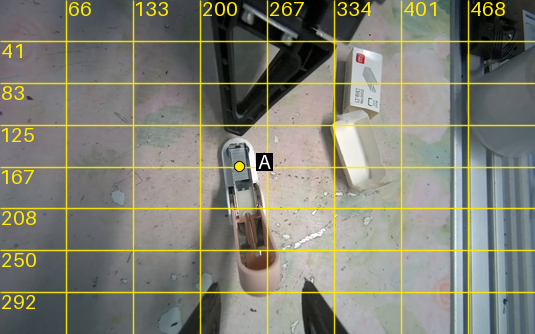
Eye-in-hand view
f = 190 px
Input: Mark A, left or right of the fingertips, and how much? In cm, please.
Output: With respect to the gripper tips, the lateral displacement of mark A is 1.5 centimeters left.
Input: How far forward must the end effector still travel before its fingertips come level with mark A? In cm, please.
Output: Moving straight along its axis, the tool tip reaches the level of mark A after 7.0 centimeters.
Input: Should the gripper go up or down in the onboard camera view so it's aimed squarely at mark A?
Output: To point straight at mark A, the robot's hand shifts in its camera picture up.
